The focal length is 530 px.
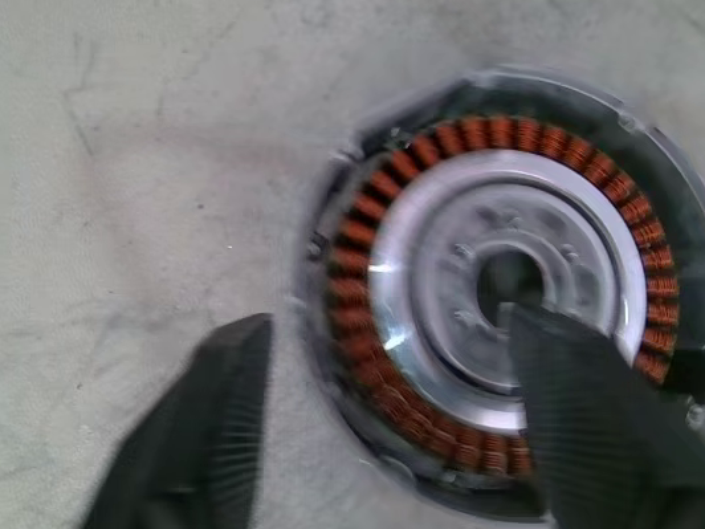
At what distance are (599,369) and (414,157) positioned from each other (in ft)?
0.22

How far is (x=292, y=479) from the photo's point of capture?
12.5 centimetres

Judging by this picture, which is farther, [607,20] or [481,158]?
[607,20]

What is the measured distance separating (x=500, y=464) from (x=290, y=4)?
5.08 inches

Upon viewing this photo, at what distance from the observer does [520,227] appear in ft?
0.39

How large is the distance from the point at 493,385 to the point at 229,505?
63mm

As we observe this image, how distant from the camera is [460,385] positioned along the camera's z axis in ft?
0.37

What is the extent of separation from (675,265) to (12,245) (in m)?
0.16

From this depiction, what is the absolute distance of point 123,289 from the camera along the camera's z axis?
0.425 ft

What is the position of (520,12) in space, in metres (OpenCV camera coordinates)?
(0.049, -0.073, 0.154)

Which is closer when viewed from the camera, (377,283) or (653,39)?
(377,283)

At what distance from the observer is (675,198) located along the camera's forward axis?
5.30 inches

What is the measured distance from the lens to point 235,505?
7.0cm

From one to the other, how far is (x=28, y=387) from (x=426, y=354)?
9.5 cm

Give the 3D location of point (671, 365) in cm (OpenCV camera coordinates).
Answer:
(7.3, 2.3, 12.0)

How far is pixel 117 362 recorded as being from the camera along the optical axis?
127mm

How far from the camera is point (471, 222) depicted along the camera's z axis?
11.9 centimetres

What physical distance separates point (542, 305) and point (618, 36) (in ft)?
0.32

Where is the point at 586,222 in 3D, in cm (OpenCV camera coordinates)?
(5.4, -1.0, 12.3)

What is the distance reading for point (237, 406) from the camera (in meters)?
0.07
